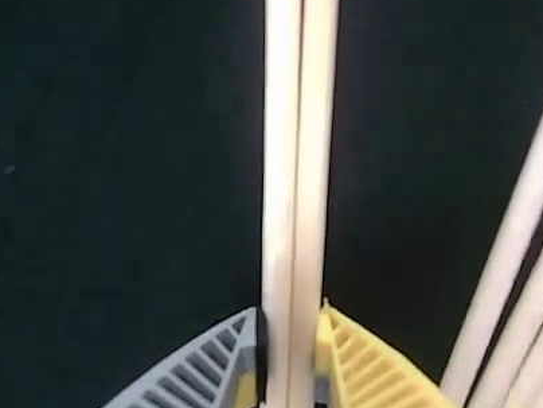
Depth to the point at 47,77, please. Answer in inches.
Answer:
Roughly 5.1 inches from the viewpoint.
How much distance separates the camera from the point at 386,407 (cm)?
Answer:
9.9 centimetres.
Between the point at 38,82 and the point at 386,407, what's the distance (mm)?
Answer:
Just about 93 millimetres.
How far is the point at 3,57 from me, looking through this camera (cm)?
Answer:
The camera is 12.7 centimetres from the point at 3,57.
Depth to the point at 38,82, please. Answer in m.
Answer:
Depth: 0.129 metres.
